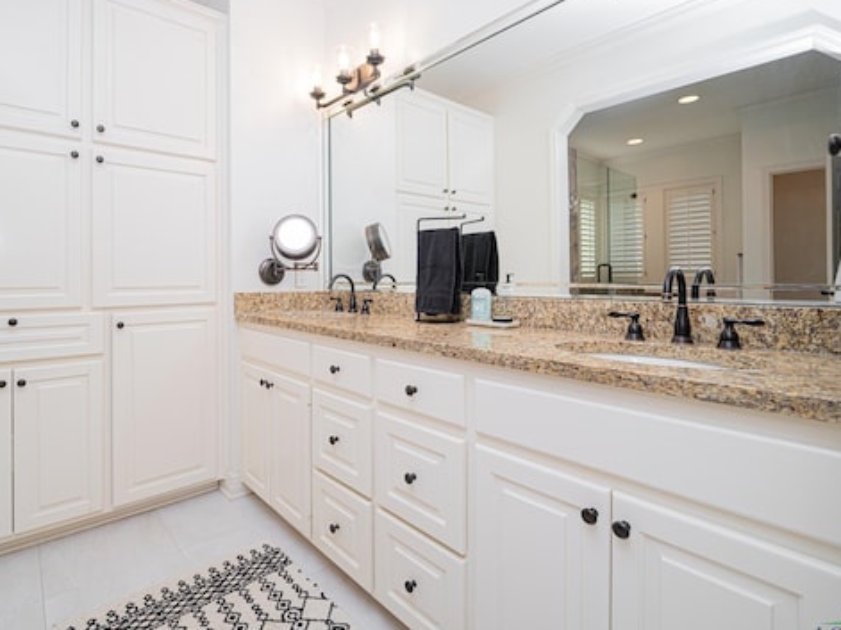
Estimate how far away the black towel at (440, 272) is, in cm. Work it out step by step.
Opposite edges: (437, 227), (437, 318)
Actual span ≈ 35.5 cm
Span in pixels = 318 − 227 = 91 px
Focal length ≈ 450 px
Distance from the camera = focal length × actual span / span in pixels = 450 × 35.5 / 91 = 175.5 cm
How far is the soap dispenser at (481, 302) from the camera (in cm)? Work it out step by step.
Opposite edges: (482, 287), (480, 322)
Actual span ≈ 13.0 cm
Span in pixels = √((482 − 480)² + (322 − 287)²) = 35 px
Distance from the camera = focal length × actual span / span in pixels = 450 × 13.0 / 35 = 167.1 cm
